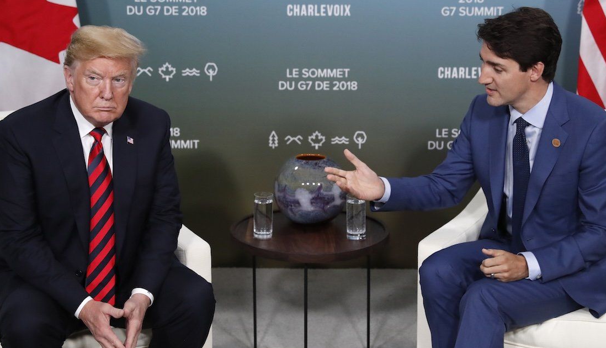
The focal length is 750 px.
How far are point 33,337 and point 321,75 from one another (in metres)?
1.94

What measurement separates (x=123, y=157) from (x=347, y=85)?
1.50 m

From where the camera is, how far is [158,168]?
2459 mm

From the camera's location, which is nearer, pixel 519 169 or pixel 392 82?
pixel 519 169

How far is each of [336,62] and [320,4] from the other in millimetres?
277

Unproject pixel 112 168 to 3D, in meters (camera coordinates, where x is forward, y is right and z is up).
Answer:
(2.34, -0.59, 0.02)

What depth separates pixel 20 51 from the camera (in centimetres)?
326

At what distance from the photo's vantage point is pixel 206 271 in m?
2.48

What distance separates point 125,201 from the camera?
7.68ft

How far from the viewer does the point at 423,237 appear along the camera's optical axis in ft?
12.5

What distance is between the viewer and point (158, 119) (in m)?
2.48

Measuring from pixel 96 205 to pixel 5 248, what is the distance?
291mm

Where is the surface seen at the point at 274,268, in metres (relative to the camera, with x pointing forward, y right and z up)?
(3.92, -0.15, -0.49)

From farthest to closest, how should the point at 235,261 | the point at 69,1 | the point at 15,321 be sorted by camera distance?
the point at 235,261
the point at 69,1
the point at 15,321

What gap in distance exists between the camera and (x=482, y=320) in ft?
7.16

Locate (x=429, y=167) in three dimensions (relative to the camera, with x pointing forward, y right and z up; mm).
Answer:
(3695, 621, 31)

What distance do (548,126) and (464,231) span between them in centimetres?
48

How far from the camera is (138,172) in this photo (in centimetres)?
237

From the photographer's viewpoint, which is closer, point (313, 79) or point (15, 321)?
point (15, 321)

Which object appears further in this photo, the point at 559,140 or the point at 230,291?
the point at 230,291

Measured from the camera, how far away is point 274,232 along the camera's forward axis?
9.35ft

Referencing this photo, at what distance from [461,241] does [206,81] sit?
5.15 feet

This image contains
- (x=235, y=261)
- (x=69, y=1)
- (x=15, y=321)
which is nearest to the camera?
(x=15, y=321)
